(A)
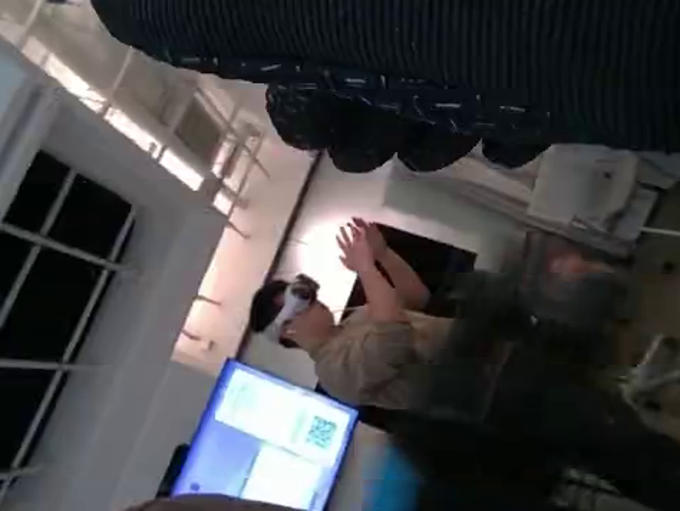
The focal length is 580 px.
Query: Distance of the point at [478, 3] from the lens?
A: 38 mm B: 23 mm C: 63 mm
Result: C
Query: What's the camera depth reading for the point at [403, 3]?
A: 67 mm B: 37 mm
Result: A
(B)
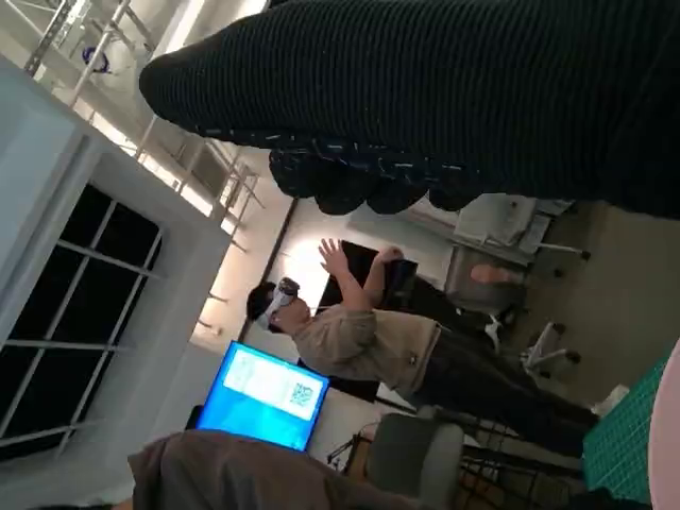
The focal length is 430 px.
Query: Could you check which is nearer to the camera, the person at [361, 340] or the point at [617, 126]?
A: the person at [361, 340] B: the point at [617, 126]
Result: B
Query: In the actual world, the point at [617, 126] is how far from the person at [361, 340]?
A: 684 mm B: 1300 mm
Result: B
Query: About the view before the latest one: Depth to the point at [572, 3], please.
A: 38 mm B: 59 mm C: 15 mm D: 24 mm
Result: B
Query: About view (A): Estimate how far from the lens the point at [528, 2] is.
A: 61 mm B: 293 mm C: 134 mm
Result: A
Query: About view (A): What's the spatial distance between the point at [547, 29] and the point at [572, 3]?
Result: 4 mm
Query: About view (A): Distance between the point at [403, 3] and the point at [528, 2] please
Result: 14 mm
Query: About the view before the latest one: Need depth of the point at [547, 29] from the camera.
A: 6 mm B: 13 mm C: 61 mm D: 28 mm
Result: C
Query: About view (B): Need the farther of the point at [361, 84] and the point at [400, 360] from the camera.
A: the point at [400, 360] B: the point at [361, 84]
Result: A
